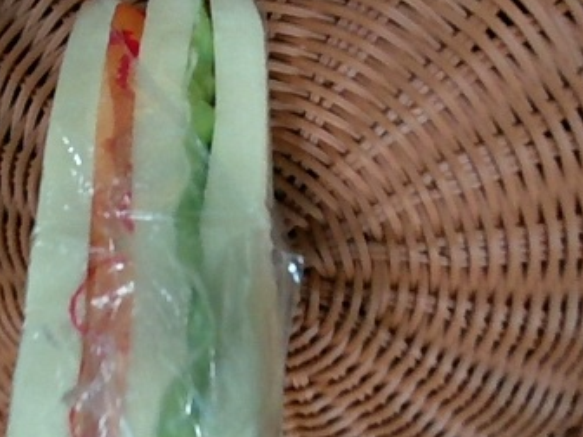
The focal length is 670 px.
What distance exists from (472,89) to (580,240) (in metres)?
0.05

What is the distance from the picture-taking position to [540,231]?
18.8 cm

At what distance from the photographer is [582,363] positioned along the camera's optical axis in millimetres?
197

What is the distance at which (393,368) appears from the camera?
0.21m

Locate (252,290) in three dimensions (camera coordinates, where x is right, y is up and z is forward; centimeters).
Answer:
(-0.8, -1.5, 13.7)

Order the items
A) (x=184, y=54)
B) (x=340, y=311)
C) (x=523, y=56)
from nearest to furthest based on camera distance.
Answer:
(x=184, y=54), (x=523, y=56), (x=340, y=311)

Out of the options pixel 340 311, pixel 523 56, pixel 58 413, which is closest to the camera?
pixel 58 413

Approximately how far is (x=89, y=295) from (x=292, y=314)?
8.4 centimetres

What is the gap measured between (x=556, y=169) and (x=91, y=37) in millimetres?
121

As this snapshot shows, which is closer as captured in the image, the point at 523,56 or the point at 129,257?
the point at 129,257

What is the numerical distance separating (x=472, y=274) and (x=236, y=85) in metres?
0.09

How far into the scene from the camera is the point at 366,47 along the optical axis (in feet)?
0.59

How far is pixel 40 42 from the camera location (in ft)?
0.60

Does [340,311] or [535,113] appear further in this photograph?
[340,311]

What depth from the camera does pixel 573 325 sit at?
0.19m

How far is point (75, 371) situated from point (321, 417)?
0.11 metres

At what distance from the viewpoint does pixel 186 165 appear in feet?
0.46

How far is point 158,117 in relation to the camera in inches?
5.61

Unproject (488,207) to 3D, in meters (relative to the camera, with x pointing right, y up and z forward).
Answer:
(0.051, 0.003, 0.187)

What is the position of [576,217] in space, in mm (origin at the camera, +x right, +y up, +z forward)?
(73, 0, 186)

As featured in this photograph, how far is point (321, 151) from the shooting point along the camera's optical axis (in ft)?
0.62

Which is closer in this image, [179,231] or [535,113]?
[179,231]

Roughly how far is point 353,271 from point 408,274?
15mm
